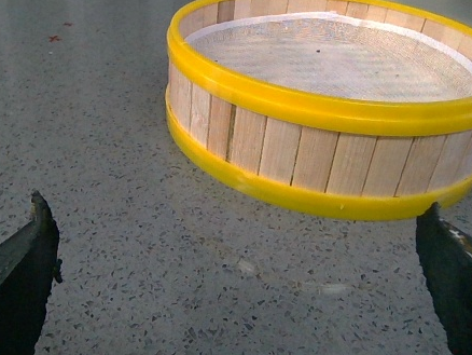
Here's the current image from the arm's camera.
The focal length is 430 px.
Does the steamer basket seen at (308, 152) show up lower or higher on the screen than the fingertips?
The steamer basket seen at (308, 152) is higher in the picture.
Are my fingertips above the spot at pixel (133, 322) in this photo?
Yes.
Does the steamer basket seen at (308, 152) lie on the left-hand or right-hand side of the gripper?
Right, I think.
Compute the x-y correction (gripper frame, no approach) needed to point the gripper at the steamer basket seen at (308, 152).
Go 47 mm to the right and 41 mm down.
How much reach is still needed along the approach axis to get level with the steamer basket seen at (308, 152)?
Estimated 100 mm.
